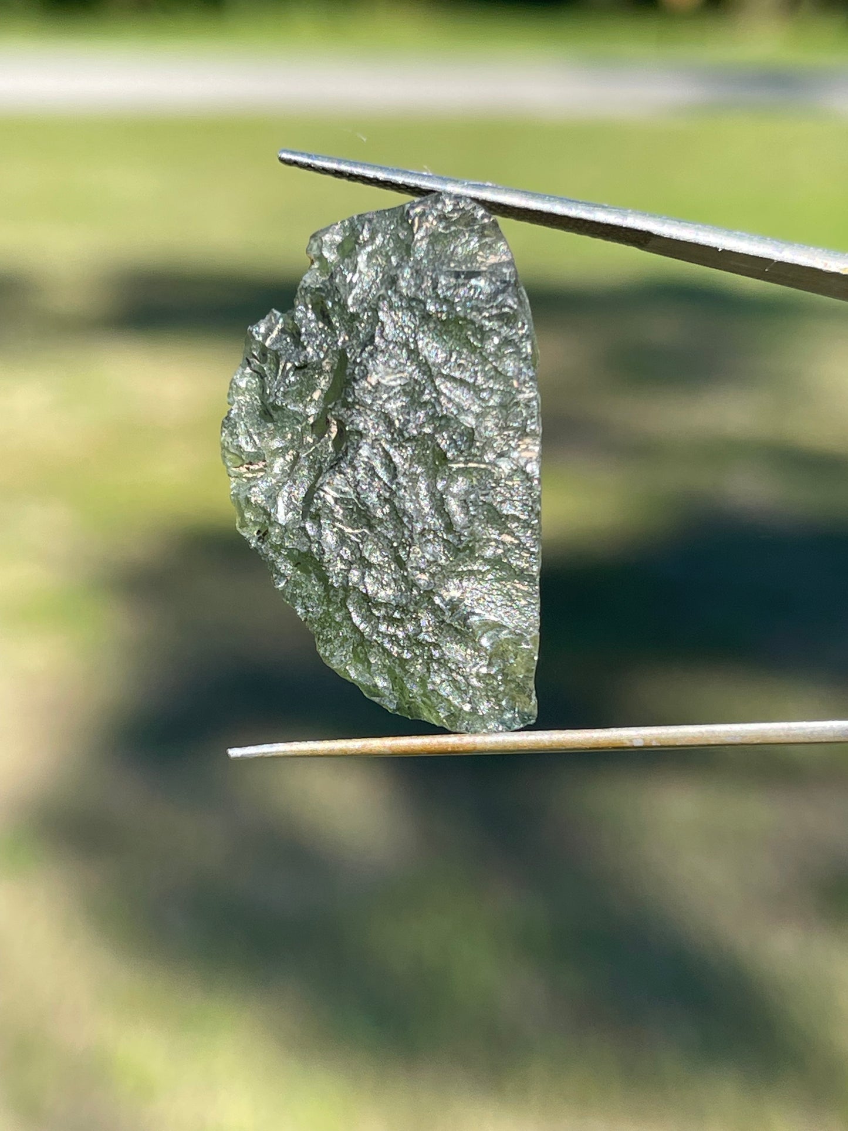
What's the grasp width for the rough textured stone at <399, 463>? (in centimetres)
1.4 cm
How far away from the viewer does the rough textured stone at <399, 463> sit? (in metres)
0.096 m
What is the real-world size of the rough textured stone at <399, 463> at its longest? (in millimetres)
24 mm
